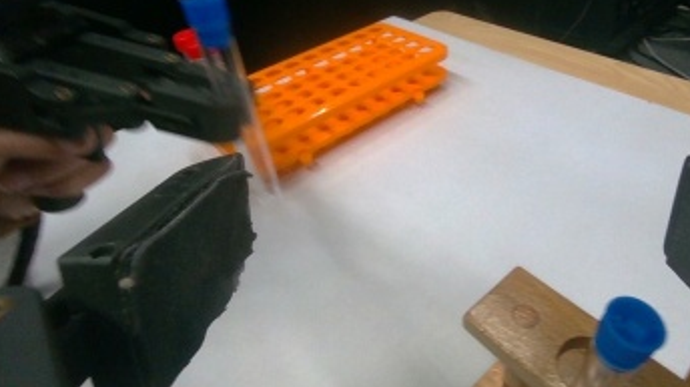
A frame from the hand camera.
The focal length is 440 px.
With the gripper at the image centre, which of its sides is more likely to bump the blue cap seen at x=630, y=333, right or left?
a: right
b: left
a: right
Does the blue cap seen at x=630, y=333 fall inside the right half of the frame?
a: yes
b: no
a: yes
